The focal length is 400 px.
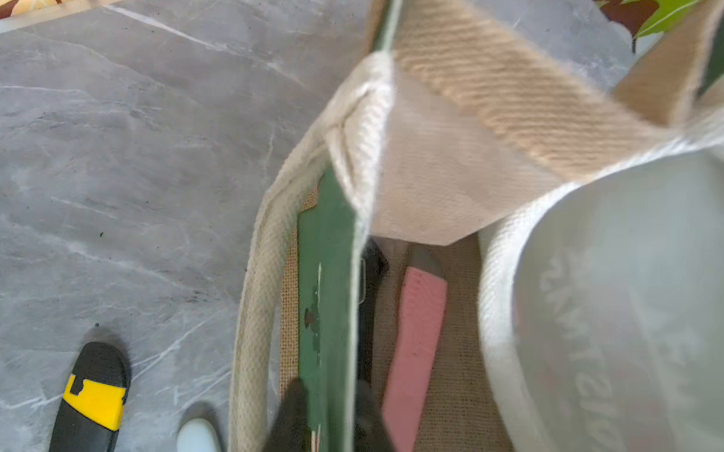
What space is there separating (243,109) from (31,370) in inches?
9.48

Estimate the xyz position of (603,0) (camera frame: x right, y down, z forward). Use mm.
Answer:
(305, -270, 512)

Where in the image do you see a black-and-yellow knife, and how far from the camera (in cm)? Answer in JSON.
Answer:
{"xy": [84, 439], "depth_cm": 24.9}

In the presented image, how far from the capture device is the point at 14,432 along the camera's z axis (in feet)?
0.839

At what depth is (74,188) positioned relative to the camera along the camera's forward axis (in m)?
0.296

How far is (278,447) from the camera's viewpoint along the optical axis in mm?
76

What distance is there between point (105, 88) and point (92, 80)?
0.015 meters

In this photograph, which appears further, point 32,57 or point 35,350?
point 32,57

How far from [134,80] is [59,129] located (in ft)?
0.236

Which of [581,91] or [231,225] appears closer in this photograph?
[581,91]

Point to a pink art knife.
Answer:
[414,352]

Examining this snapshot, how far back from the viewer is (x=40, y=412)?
261 millimetres

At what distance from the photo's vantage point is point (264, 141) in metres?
0.338

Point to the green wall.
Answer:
(327, 292)

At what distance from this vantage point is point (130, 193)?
0.304m

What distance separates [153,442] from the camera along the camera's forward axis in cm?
27.2

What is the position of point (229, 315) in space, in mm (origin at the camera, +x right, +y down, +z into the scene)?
(-102, 62, 300)

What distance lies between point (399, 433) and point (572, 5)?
45.4 cm

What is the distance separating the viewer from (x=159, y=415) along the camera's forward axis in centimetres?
27.6

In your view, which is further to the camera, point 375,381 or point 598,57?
point 598,57
